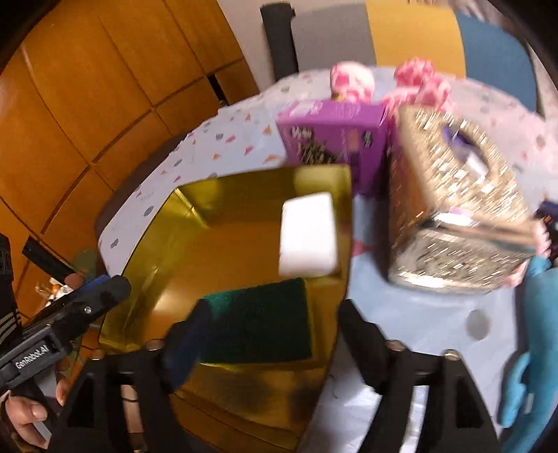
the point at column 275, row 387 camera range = 6.2 in
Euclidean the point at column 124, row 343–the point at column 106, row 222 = 19.7 in
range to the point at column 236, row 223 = 11.4 in
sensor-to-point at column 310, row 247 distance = 7.9 in
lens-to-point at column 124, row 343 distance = 9.0 in
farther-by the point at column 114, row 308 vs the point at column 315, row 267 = 1.4 in
